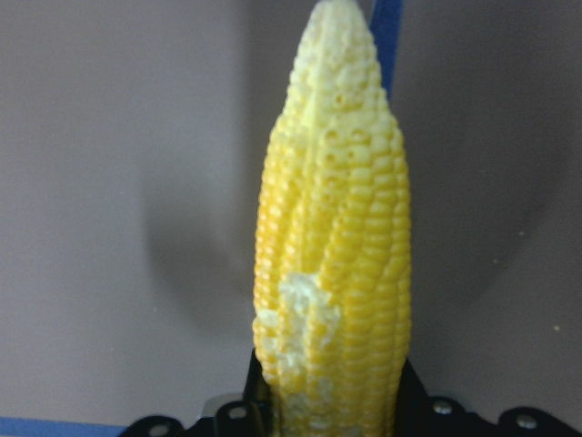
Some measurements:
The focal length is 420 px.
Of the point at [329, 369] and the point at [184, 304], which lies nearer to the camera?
The point at [329, 369]
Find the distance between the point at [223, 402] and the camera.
0.177 m
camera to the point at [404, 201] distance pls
0.105 m
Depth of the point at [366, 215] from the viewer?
0.101 m
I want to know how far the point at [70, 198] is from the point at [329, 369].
0.109 m
